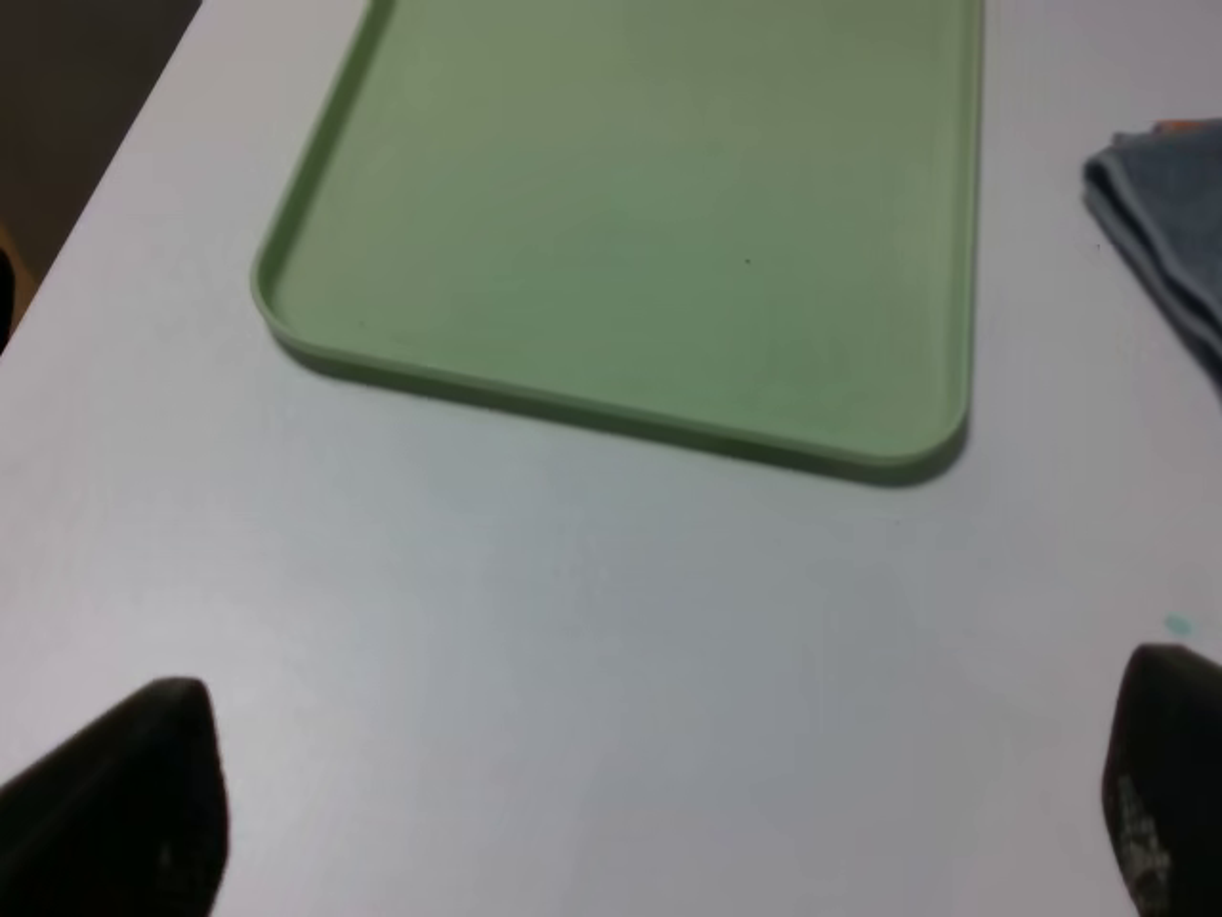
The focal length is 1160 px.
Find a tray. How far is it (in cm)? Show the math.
Position in the image: (629, 211)
Opposite edges: (278, 219), (974, 243)
Size in the image = √((974 - 278)² + (243 - 219)²) = 696 px
True size ≈ 27.3 cm
Distance = focal length · true size / size in the image = 1160 · 27.3 / 696 = 45.5 cm
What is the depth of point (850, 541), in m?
0.400
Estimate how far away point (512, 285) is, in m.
0.444
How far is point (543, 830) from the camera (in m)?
0.342
